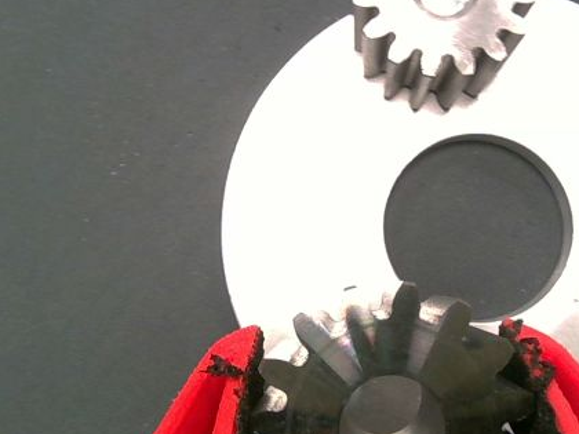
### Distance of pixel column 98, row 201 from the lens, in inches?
About 6.0 in from the camera.

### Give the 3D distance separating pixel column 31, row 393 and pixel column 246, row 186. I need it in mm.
80 mm

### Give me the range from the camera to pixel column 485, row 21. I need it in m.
Close to 0.117 m.

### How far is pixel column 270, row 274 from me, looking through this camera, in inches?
Maybe 5.7 in.

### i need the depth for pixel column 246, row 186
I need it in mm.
147 mm.

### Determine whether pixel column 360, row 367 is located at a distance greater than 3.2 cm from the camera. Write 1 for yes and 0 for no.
1

